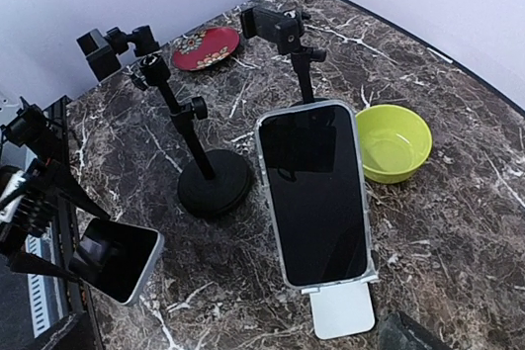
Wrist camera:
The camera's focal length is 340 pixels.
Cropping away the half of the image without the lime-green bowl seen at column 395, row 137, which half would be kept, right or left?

right

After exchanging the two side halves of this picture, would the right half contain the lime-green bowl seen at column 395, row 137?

no

